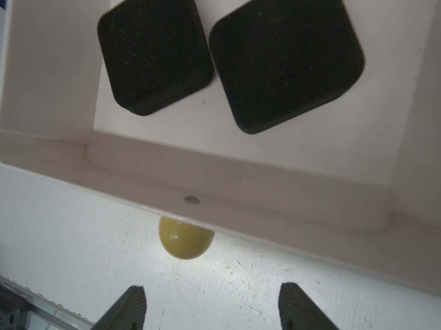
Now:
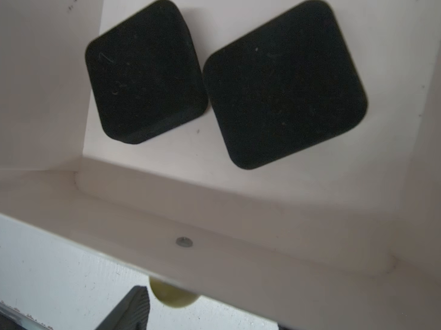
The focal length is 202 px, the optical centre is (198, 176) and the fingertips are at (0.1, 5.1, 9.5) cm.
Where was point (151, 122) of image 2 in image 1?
[160, 89]
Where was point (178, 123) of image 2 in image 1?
[185, 93]
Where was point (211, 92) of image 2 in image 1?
[216, 57]
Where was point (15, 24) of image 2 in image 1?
[33, 4]
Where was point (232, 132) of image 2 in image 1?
[237, 93]
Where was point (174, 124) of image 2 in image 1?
[182, 93]
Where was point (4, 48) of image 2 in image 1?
[24, 26]
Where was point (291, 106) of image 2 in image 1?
[292, 66]
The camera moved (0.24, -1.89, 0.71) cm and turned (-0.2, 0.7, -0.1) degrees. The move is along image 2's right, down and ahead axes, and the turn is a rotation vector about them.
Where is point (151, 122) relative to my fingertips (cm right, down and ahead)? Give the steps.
Match in image 1: (160, 89)
Lens distortion: small, but non-square pixels can throw off triangulation
Depth by eye ≈ 11.4 cm
Right of the camera ≈ -2.6 cm
Down from the camera ≈ -2.9 cm
From the fingertips = (right, down, depth) − fingertips = (-2.6, -2.9, 11.4) − (0.1, 5.1, 9.5) = (-2.7, -8.0, 1.9) cm
Would the fingertips close on that exact spot? no
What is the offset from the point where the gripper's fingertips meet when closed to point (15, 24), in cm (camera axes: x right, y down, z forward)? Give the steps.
Match in image 1: (33, 4)
Lens distortion: small, but non-square pixels can throw off triangulation
Depth by eye ≈ 10.4 cm
Right of the camera ≈ -9.5 cm
Down from the camera ≈ -7.3 cm
From the fingertips = (right, down, depth) − fingertips = (-9.5, -7.3, 10.4) − (0.1, 5.1, 9.5) = (-9.6, -12.4, 0.9) cm
Would the fingertips close on that exact spot? no
